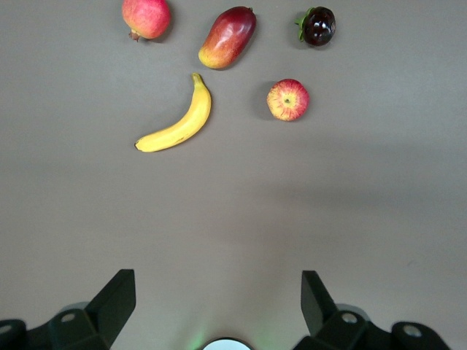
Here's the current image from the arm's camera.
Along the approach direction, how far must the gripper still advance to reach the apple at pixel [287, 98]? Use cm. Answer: ~34.8cm
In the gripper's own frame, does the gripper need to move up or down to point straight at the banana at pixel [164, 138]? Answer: Up
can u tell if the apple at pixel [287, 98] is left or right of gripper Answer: Right
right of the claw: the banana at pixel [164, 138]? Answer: No
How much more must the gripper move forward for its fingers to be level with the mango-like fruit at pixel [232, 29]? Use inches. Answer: ~13.4in
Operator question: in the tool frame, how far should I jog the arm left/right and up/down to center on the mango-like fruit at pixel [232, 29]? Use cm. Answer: Right 0.4cm, up 28.7cm
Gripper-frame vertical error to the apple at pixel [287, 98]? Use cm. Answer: Up 17.2cm
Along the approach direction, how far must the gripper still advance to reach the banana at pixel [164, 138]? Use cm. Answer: ~39.9cm
